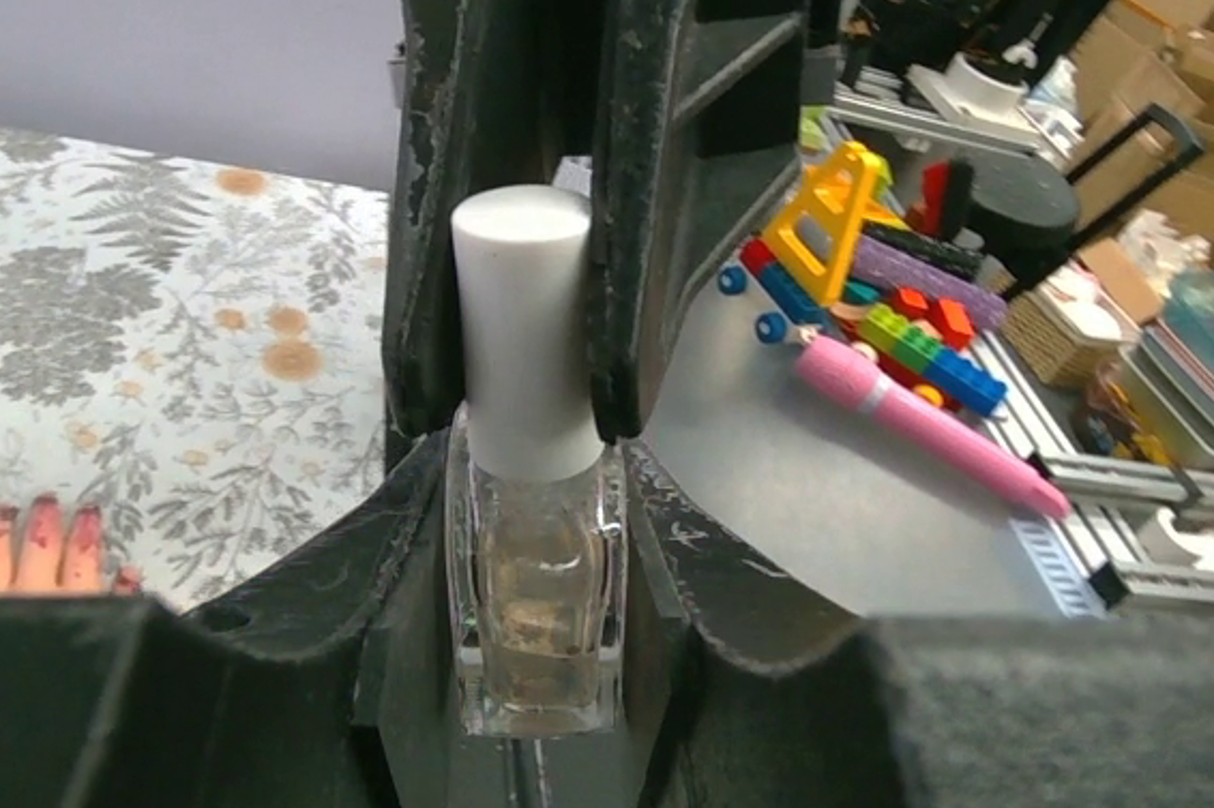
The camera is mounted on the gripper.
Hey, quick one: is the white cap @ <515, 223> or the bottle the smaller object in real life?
The white cap.
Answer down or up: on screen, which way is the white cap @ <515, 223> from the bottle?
Up.
